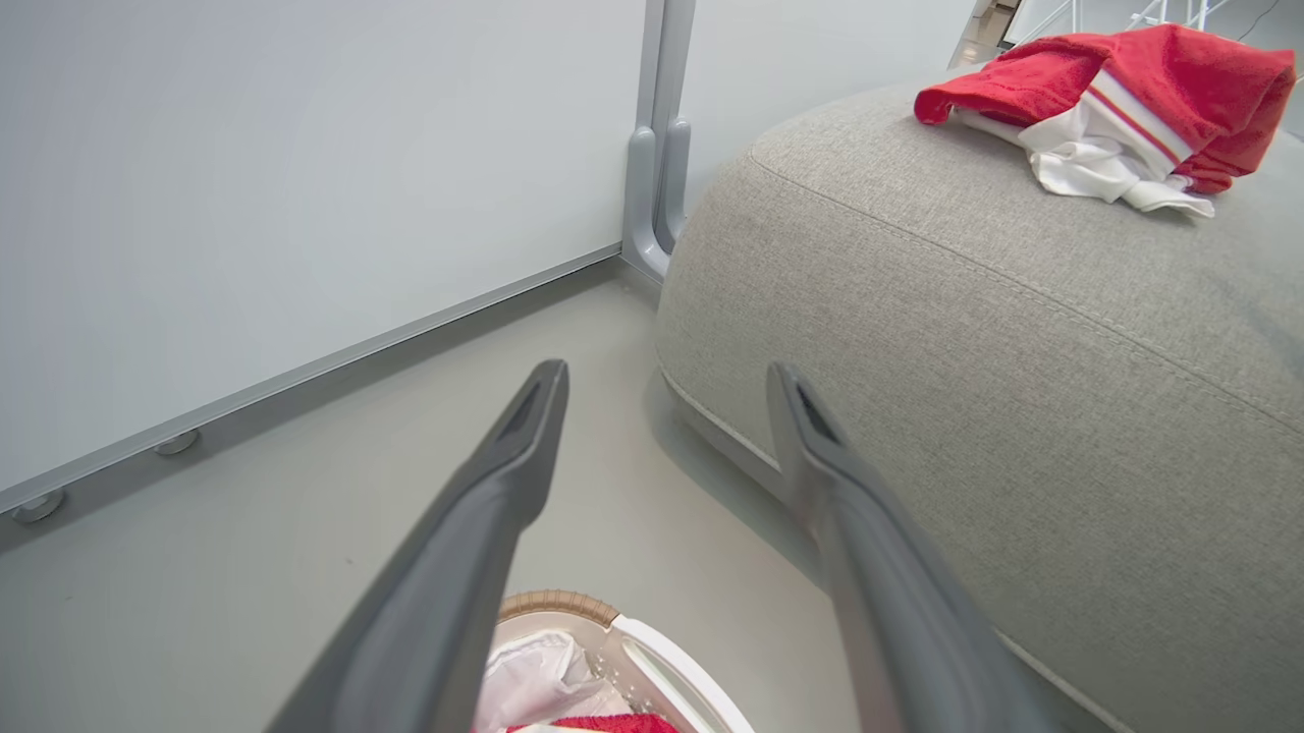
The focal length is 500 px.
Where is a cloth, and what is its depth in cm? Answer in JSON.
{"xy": [1147, 108], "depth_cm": 27.1}
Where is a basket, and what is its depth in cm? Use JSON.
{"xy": [667, 688], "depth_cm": 27.4}
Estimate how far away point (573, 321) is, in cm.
68.7
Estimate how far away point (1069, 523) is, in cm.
26.9
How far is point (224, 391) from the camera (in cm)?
43.2
